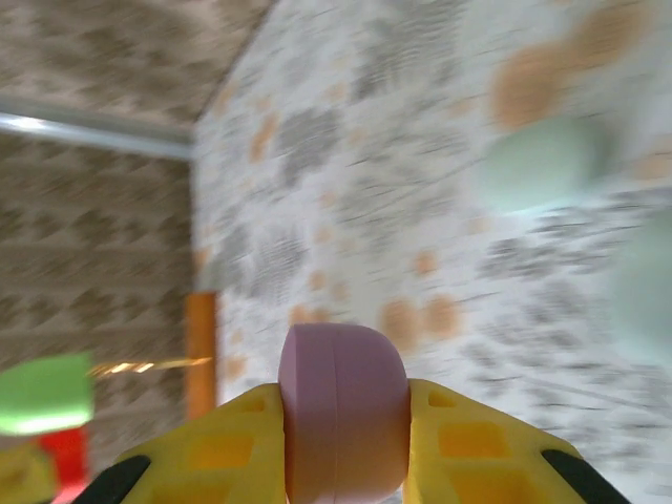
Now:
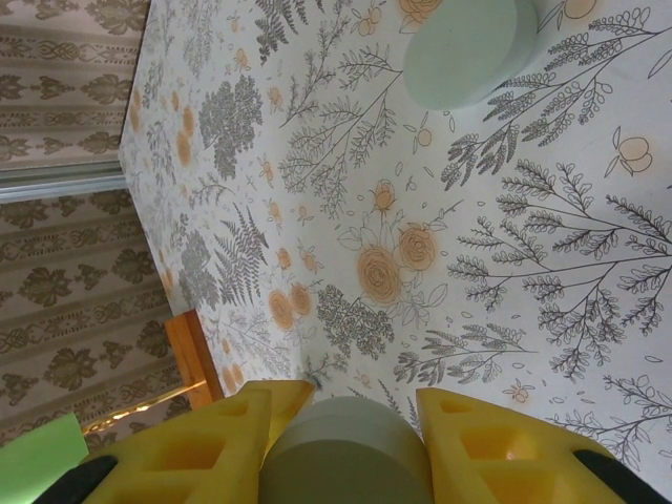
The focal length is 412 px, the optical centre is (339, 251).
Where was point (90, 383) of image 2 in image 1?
[105, 328]
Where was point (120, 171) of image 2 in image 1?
[189, 145]
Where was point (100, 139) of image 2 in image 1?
[181, 112]
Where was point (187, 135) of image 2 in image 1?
[264, 137]
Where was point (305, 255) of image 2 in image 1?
[336, 285]
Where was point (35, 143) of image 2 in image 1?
[126, 100]
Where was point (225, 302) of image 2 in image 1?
[250, 297]
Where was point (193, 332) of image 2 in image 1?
[211, 312]
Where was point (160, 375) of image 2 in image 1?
[166, 341]
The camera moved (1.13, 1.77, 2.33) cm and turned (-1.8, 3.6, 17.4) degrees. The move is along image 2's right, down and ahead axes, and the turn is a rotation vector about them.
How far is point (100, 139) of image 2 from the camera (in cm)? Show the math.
Match in image 1: (181, 112)
Lens distortion: small
Without the rotation = (181, 112) rotated by (1.8, -3.6, -17.4) degrees = (111, 153)
Parallax in y = 153 - 139 = 14 px
Pixels from centre = 153 - 251 = -98 px
Depth = (focal length · move down - pixels from centre · move ahead) / parallax = (412 · 1.77 - (-98) · 2.33) / 14 = (729.24 - (-228.34)) / 14 = 957.58 / 14 = 68.4 cm
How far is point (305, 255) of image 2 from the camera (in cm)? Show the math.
Match in image 1: (336, 285)
Lens distortion: small
Without the rotation = (336, 285) rotated by (1.8, -3.6, -17.4) degrees = (319, 275)
Parallax in y = 275 - 255 = 20 px
Pixels from centre = 275 - 251 = 24 px
Depth = (focal length · move down - pixels from centre · move ahead) / parallax = (412 · 1.77 - 24 · 2.33) / 20 = (729.24 - 55.92) / 20 = 673.32 / 20 = 33.7 cm
